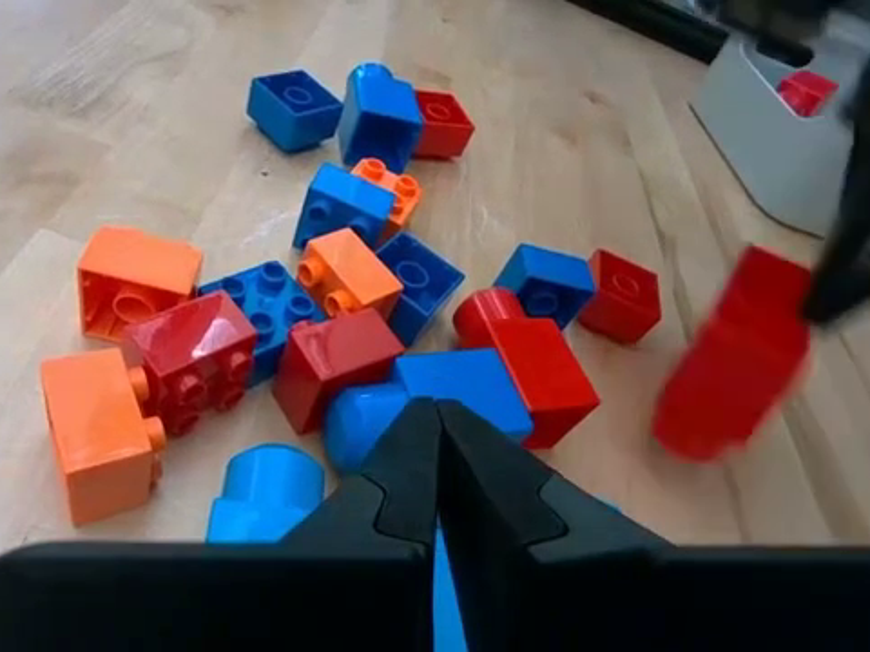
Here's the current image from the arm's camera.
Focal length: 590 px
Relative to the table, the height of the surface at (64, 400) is 2.9cm.
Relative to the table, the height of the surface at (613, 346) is 0.0cm.
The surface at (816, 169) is 4.4cm above the table.
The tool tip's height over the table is 7.6cm.
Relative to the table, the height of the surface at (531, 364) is 3.0cm.
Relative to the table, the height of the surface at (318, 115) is 2.1cm.
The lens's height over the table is 16.4cm.
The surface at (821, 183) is 3.8cm above the table.
